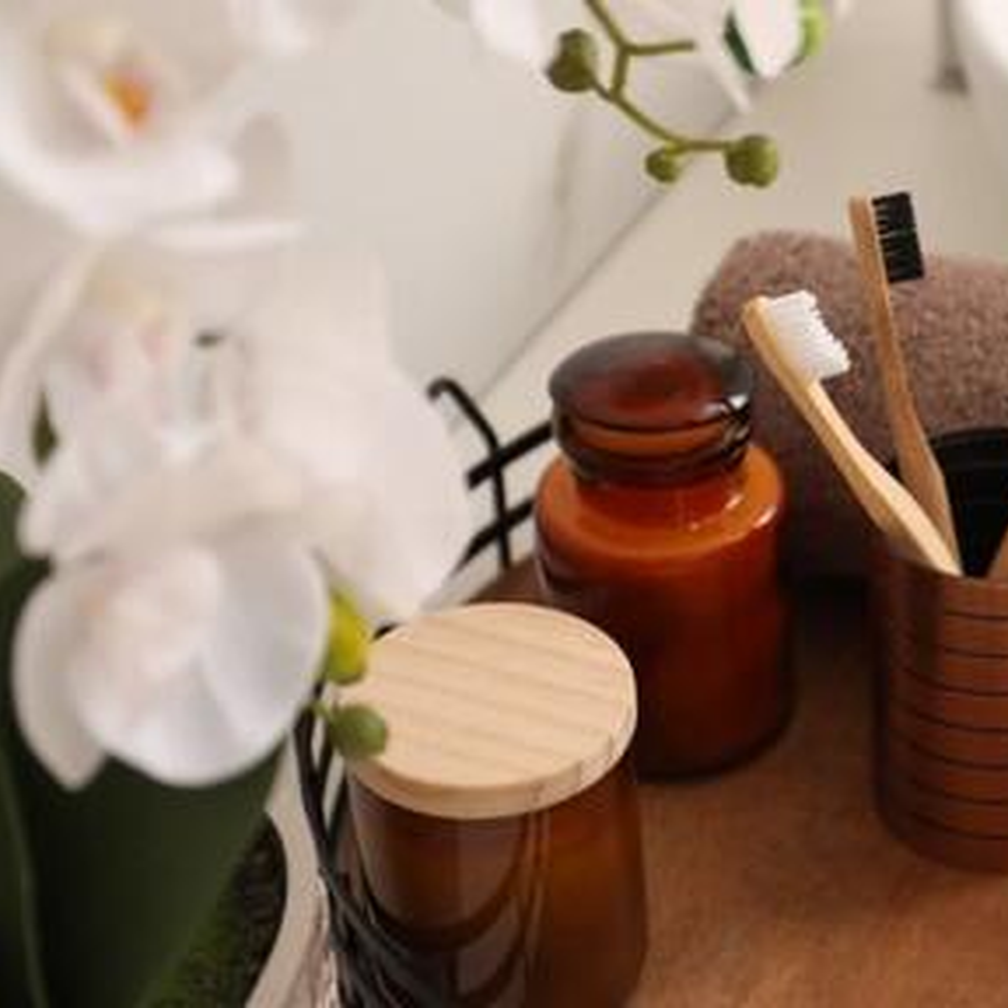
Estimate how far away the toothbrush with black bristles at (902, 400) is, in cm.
58.5
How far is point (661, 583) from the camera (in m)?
0.611
